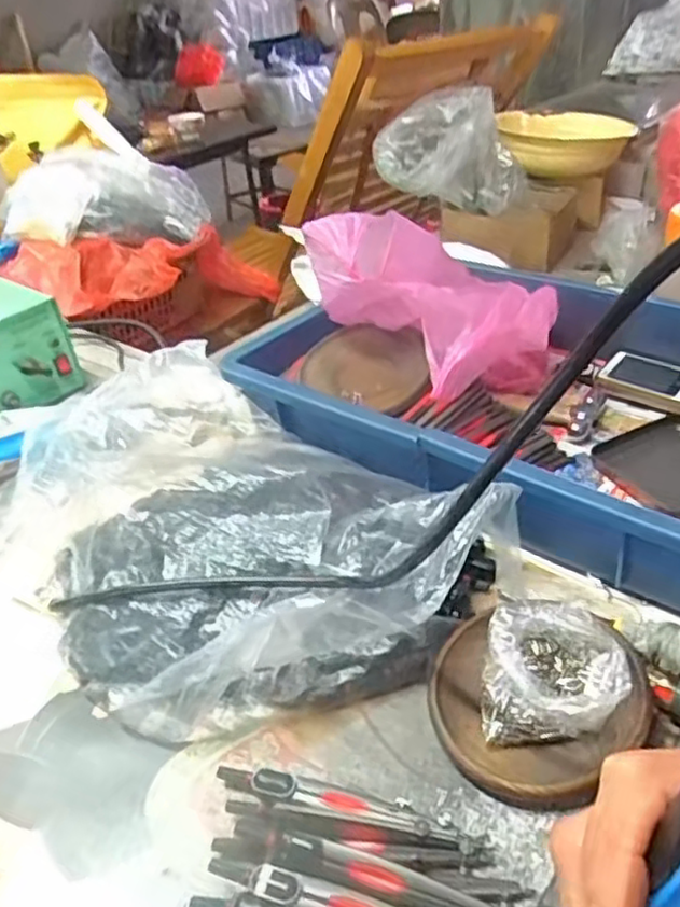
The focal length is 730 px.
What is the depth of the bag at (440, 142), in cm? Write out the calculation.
Edges: (375, 169), (523, 169)
Real span ≈ 18.3 cm
Span in pixels = 523 − 375 = 148 px
Depth = focal length × real span ÷ span in pixels = 730 × 18.3 ÷ 148 = 90.3 cm
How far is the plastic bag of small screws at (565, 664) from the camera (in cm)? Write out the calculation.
Edges: (481, 673), (631, 673)
Real span ≈ 8.2 cm
Span in pixels = 631 − 481 = 150 px
Depth = focal length × real span ÷ span in pixels = 730 × 8.2 ÷ 150 = 39.9 cm
